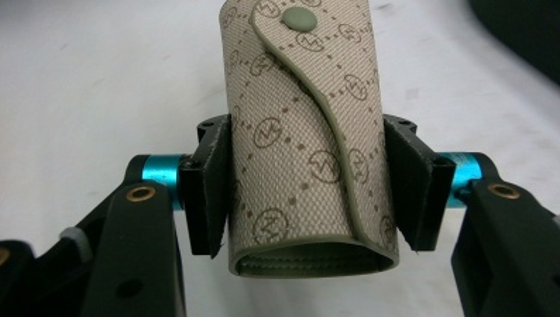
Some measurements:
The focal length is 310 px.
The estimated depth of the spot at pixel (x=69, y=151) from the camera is 19.3 centimeters.
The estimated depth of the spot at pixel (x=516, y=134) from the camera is 17.1 centimeters.
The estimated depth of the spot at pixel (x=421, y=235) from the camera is 8.7 centimeters.
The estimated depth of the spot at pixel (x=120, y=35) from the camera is 24.5 centimeters.
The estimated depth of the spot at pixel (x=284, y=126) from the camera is 8.9 centimeters.
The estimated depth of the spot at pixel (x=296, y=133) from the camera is 8.7 centimeters.
